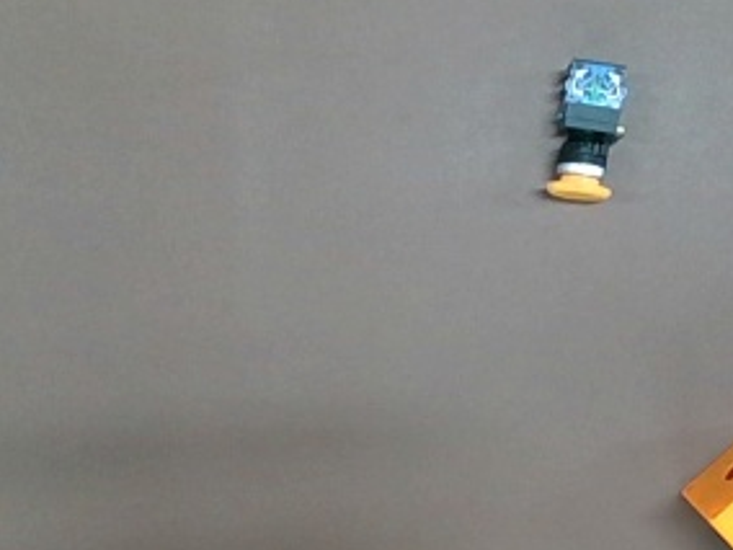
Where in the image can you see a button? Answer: <587, 125>
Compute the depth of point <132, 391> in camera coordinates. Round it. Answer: approx. 26 inches
